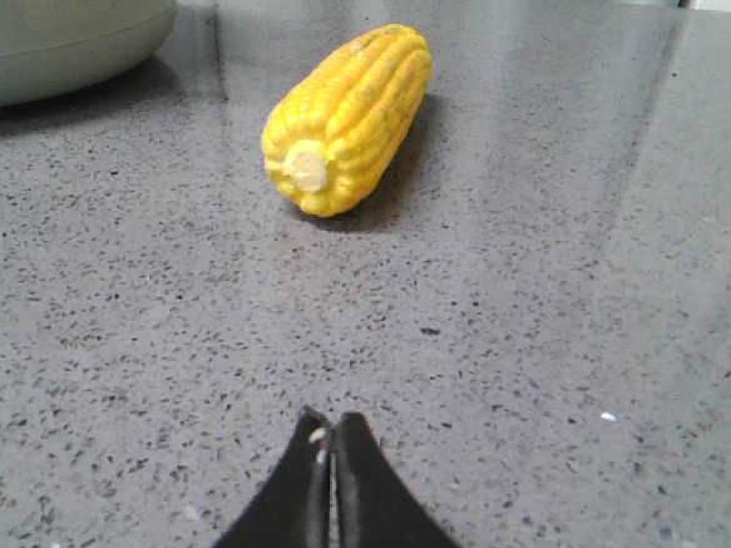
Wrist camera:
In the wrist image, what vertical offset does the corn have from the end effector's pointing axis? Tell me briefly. 0.043 m up in the tool frame.
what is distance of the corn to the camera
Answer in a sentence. I'd estimate 0.226 m.
